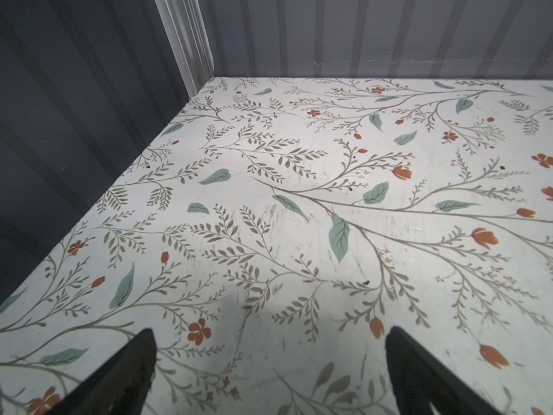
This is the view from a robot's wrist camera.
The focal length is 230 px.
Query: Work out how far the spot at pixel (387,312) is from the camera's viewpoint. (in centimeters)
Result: 14 centimeters
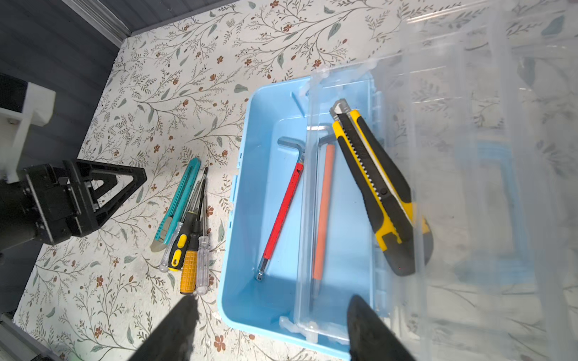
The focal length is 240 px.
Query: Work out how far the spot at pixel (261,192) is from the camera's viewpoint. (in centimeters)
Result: 33 centimeters
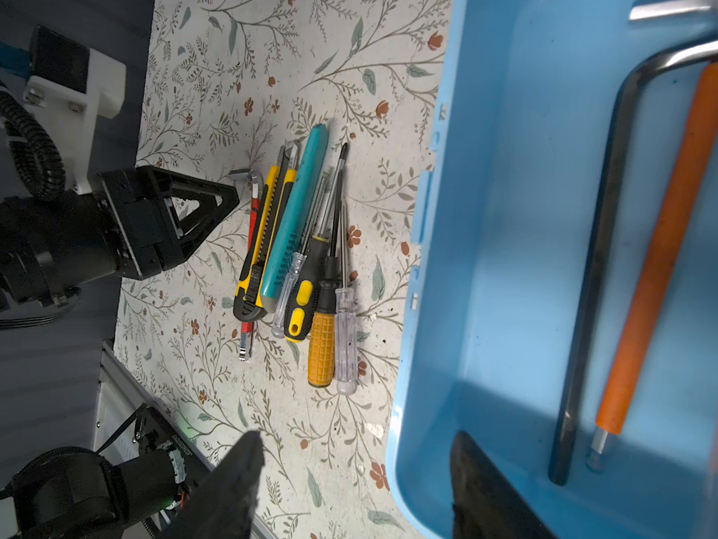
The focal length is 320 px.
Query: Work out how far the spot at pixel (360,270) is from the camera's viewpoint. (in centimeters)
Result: 25 centimeters
